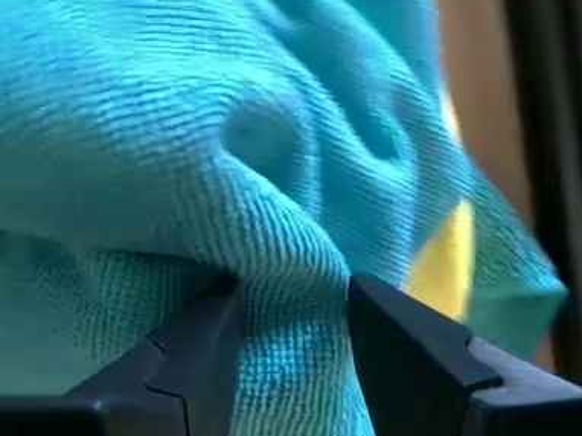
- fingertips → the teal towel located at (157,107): 5.2 centimetres.
